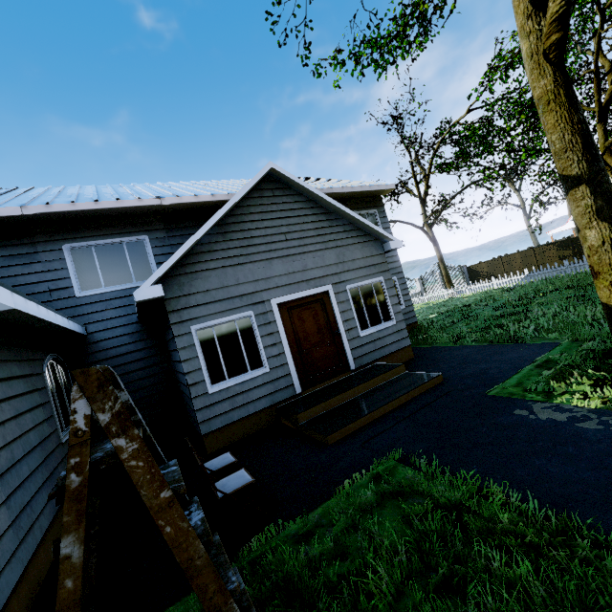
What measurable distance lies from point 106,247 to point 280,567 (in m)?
8.57

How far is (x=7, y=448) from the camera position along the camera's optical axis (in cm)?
354

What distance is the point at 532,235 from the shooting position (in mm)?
56406

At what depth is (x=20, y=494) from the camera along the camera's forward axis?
354cm

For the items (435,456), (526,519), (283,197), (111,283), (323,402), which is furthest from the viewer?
(111,283)

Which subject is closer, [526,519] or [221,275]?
[526,519]

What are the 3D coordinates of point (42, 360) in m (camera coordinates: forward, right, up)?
(5.62, -4.84, -0.99)

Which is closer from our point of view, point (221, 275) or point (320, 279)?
point (221, 275)

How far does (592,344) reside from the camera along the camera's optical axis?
6.14 meters

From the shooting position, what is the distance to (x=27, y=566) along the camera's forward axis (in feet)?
10.9

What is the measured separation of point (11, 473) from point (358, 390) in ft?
18.0

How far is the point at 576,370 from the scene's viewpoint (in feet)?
16.0

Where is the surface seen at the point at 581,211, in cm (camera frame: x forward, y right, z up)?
(456, 411, 140)

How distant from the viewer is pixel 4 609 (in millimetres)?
2760

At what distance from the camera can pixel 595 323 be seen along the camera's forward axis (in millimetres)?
7246

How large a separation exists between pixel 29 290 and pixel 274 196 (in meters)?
6.36

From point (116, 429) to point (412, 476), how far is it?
3368mm

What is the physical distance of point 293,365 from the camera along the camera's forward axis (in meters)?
7.04

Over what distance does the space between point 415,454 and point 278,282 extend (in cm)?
454

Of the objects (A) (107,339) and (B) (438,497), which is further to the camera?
(A) (107,339)

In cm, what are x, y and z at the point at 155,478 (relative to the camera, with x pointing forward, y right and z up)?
(155, -76, -88)

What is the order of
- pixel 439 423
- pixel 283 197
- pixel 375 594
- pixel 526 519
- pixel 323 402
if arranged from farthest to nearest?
pixel 283 197, pixel 323 402, pixel 439 423, pixel 526 519, pixel 375 594

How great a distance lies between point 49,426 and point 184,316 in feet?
8.93
